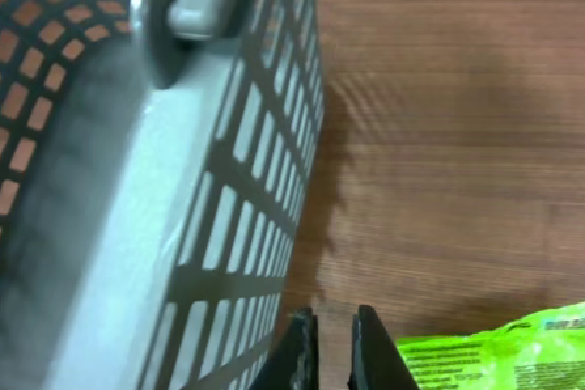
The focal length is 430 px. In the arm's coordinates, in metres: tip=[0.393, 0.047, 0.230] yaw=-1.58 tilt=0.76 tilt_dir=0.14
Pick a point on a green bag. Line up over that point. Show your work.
Green bag: pixel (524, 368)
Going straight down, the gripper lands at: (377, 315)
Gap right in the image: about 0.097 m
Gap up in the image: about -0.033 m
Image right, in the arm's axes = (cos(yaw), sin(yaw)) = (cos(-1.58), sin(-1.58)) = (-0.009, -1.000)
Image up, in the arm's axes = (-sin(yaw), cos(yaw)) = (1.000, -0.009)
Move = gap right * image right + gap up * image up = 0.097 * (-0.009, -1.000) + (-0.033) * (1.000, -0.009) = (-0.034, -0.097) m
Goal = tip + move = (0.393, 0.047) + (-0.034, -0.097) = (0.359, -0.050) m
Distance to move = sqrt((-0.034)^2 + (-0.097)^2) = 0.103 m
Lined up to begin with (within 0.02 m)? 0.103 >= 0.02, so no
